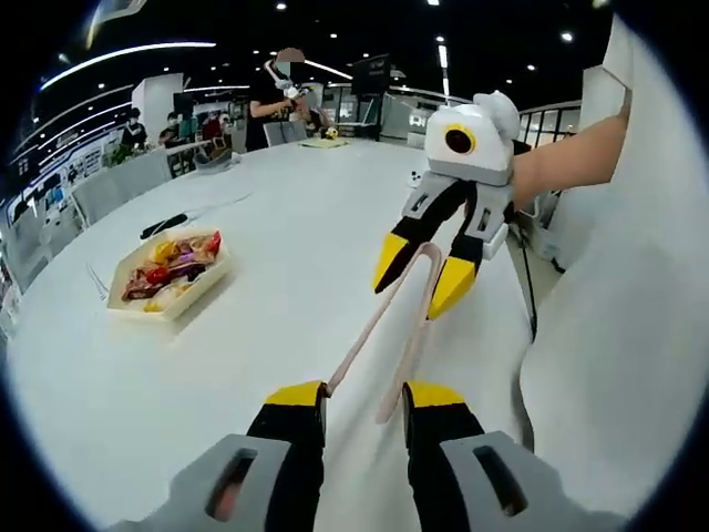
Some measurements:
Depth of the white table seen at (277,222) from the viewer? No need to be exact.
407 mm from the camera.
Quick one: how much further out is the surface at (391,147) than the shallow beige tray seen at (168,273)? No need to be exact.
1177 mm behind.
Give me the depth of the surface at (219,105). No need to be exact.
3604 mm from the camera.
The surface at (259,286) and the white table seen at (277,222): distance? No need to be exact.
179 mm
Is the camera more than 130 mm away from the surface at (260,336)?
yep
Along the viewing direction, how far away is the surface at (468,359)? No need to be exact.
It's 211 mm away.
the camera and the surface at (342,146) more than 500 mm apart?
yep
